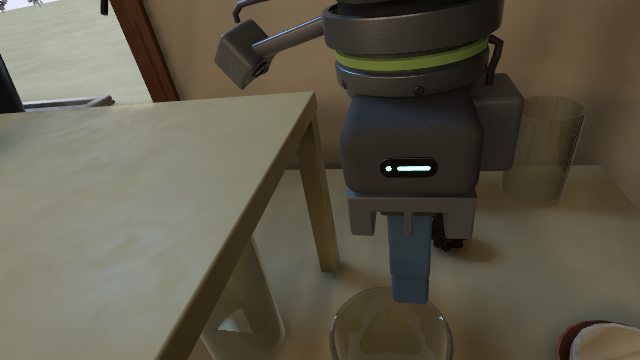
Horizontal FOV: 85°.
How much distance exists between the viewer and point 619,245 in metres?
0.408

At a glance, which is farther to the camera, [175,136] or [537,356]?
[537,356]

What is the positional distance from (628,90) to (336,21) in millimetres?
624

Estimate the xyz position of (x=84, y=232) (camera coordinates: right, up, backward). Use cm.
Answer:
(-12.9, -2.9, -19.2)

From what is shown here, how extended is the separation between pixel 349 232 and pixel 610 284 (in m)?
0.295

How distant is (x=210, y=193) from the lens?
206mm

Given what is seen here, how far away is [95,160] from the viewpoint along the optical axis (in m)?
0.269

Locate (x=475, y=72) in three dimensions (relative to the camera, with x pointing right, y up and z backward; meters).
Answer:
(0.058, 0.040, -0.131)

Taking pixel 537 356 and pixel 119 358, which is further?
pixel 537 356

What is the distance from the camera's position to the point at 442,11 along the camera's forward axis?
4.35 inches

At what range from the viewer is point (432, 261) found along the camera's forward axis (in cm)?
42.9

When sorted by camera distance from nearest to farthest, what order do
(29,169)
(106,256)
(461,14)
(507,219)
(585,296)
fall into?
(461,14)
(106,256)
(29,169)
(585,296)
(507,219)

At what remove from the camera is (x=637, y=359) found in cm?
27.8

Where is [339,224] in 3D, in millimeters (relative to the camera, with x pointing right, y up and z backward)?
(29, -65, -511)

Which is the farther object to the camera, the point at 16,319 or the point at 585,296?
the point at 585,296

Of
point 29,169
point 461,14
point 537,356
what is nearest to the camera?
point 461,14

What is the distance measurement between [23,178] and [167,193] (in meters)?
0.138

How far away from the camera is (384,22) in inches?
4.52

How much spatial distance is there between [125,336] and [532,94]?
633 millimetres

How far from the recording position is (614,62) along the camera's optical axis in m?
0.517

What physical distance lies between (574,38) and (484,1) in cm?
52.9

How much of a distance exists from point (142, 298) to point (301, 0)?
0.531 meters

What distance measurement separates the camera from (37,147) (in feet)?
1.022
